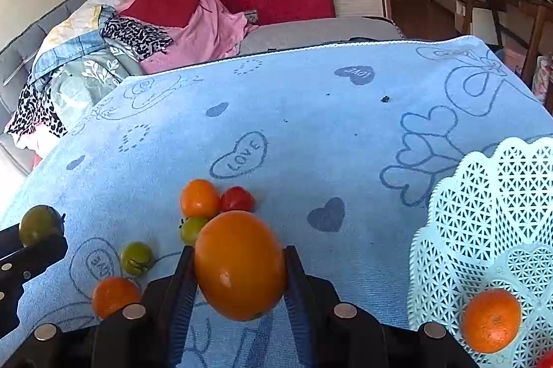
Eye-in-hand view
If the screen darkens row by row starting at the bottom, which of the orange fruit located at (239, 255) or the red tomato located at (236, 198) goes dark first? The orange fruit
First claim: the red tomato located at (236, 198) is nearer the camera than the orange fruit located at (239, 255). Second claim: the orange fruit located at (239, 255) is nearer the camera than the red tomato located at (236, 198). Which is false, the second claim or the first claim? The first claim
